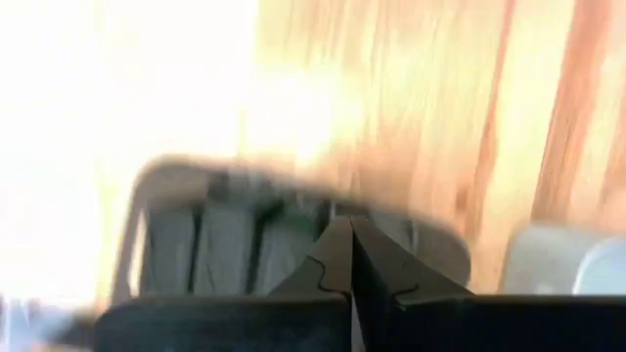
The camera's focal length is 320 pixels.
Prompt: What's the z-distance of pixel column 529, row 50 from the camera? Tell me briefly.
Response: About 0.236 metres from the camera.

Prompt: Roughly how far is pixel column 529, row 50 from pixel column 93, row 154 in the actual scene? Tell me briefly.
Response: It's about 0.358 metres.

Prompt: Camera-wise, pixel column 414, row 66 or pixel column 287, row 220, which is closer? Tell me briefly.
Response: The nearer one is pixel column 287, row 220.

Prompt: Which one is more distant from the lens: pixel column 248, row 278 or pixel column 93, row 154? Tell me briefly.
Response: Pixel column 93, row 154 is further away.

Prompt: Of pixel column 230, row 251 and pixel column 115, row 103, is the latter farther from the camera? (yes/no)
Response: yes

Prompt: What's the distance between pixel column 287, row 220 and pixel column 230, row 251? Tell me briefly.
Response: The distance is about 0.035 metres.

